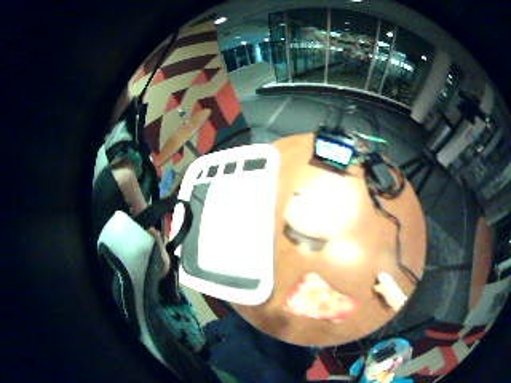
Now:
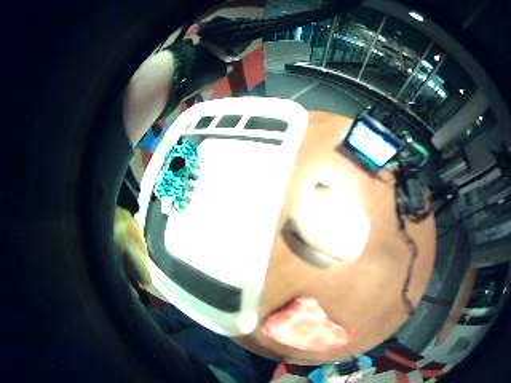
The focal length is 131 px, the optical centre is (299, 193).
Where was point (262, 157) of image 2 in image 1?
[257, 184]
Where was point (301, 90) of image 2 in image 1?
[276, 110]
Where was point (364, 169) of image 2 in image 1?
[335, 171]
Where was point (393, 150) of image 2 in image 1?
[349, 151]
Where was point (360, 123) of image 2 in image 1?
[318, 139]
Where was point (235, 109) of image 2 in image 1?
[229, 156]
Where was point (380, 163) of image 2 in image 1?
[345, 162]
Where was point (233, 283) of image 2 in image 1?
[256, 274]
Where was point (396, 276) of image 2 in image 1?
[387, 247]
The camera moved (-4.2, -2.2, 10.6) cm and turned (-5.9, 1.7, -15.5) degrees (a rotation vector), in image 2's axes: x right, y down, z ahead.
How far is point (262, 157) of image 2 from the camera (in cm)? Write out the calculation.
In image 1: (257, 184)
Lens distortion: small
Without the rotation = (257, 184) rotated by (5.9, -1.7, 15.5) degrees = (258, 159)
Shift in x = 258 - 262 = -4 px, too small to triangulate
Depth ≈ 23.5 cm
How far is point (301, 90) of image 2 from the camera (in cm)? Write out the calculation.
In image 1: (276, 110)
Lens distortion: too large to triangulate
Depth ≈ 151.2 cm
